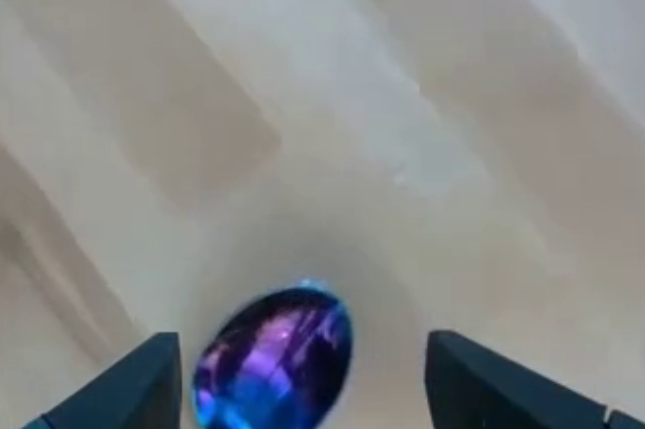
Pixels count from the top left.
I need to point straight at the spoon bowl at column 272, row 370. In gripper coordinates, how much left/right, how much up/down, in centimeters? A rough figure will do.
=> left by 1, then down by 4
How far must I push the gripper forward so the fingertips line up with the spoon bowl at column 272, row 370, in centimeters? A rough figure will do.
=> 6
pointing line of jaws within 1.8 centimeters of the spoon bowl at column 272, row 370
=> No
